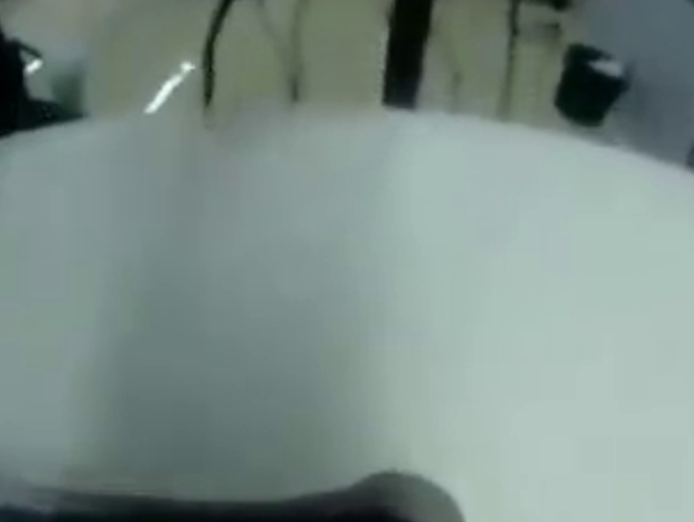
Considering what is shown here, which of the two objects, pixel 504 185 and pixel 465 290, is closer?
pixel 465 290

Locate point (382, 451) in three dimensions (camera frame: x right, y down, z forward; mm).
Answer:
(10, 56, 135)

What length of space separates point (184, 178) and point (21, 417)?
4.98 inches

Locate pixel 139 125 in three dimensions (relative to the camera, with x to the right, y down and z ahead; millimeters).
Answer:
(-117, -83, 254)

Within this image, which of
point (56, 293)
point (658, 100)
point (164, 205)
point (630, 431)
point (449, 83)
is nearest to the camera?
point (630, 431)

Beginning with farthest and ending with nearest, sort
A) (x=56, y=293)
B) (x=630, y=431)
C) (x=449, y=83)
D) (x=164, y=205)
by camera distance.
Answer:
(x=449, y=83) > (x=164, y=205) > (x=56, y=293) > (x=630, y=431)

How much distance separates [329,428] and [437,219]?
0.103 m

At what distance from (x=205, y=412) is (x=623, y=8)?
2.198 metres

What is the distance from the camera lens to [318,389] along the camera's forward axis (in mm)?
148

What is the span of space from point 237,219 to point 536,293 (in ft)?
0.403

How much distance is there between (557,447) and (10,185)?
0.292 metres

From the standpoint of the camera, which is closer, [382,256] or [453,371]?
[453,371]

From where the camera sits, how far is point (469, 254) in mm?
191

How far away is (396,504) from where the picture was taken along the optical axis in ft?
0.395

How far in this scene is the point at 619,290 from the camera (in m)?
0.184

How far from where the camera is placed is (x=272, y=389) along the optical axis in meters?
0.148

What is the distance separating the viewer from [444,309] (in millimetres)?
172

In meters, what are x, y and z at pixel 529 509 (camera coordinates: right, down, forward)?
(0.054, 0.071, 0.122)

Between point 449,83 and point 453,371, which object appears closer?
point 453,371

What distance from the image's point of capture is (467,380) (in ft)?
0.500

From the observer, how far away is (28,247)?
19.2 cm

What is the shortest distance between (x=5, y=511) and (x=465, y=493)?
0.146 meters

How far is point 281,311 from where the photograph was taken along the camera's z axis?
16.8 cm
